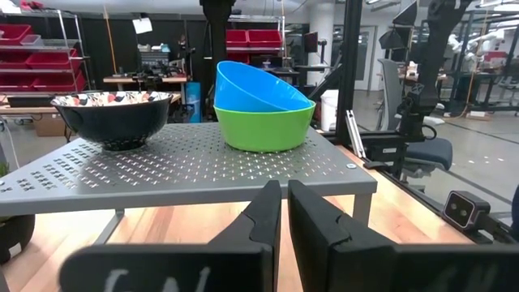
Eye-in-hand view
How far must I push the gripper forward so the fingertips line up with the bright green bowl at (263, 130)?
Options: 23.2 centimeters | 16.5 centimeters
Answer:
16.5 centimeters
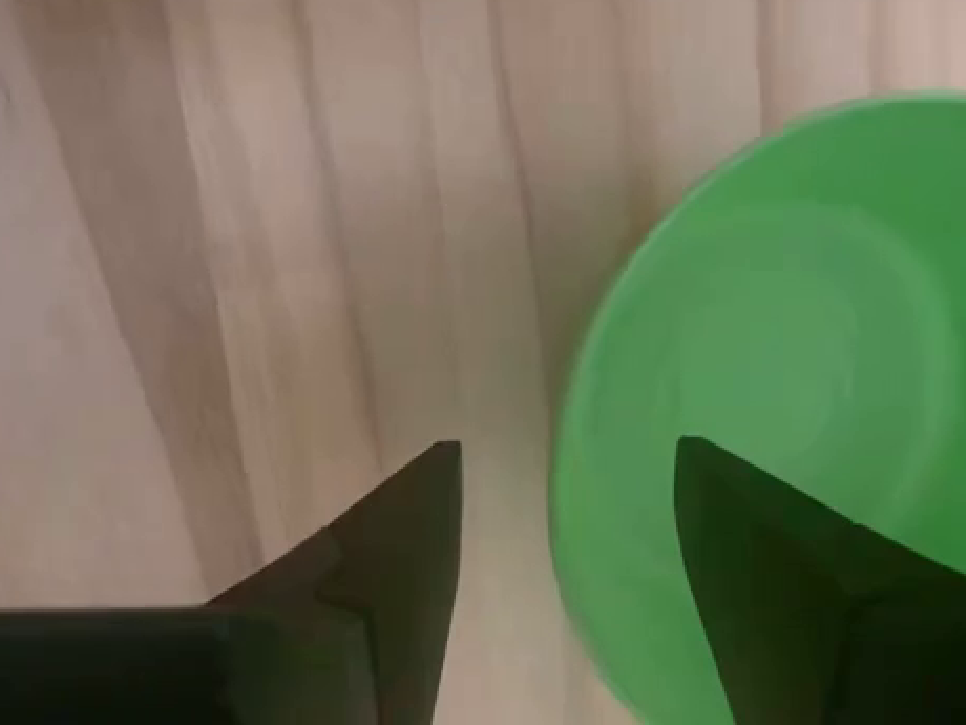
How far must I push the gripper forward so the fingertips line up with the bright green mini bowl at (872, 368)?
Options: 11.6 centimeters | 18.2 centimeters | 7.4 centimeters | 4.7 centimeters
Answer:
4.7 centimeters
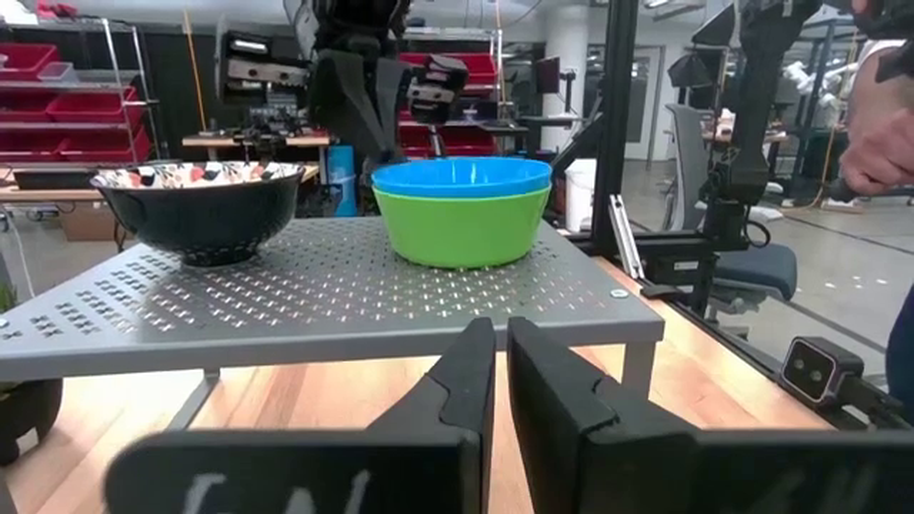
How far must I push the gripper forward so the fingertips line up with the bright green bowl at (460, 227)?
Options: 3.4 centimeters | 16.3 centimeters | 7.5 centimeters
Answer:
16.3 centimeters
